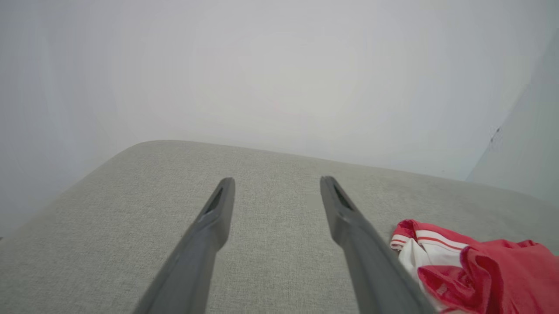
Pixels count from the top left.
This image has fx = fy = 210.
Question: What's the spatial distance between point (92, 258) and point (56, 66)?
(a) 0.627 meters
(b) 0.347 meters
Answer: a

Question: Check whether the distance from the camera to point (513, 89) is below 1 meter.
(a) Yes
(b) No
Answer: a

Question: Determine whether point (366, 237) is positioned farther from the camera than point (56, 66).
(a) Yes
(b) No
Answer: b

Question: Ranking point (92, 258) and point (493, 98) by distance from the camera, which comes out farther?
(a) point (493, 98)
(b) point (92, 258)
Answer: a

Question: please estimate depth for point (321, 76)
(a) 0.325 meters
(b) 0.585 meters
Answer: b

Question: How far would I have to move to get from point (401, 288) to point (493, 98) in a straight line?
(a) 0.888 meters
(b) 0.561 meters
Answer: a

Question: If I'm looking through this camera, how far away is point (401, 288)?
(a) 0.033 meters
(b) 0.076 meters
(c) 0.115 meters
(d) 0.050 meters
Answer: d

Question: Straight-line distance, point (513, 89) to point (366, 237)?
(a) 0.524 meters
(b) 1.649 meters
(c) 2.926 meters
(d) 0.929 meters
Answer: d

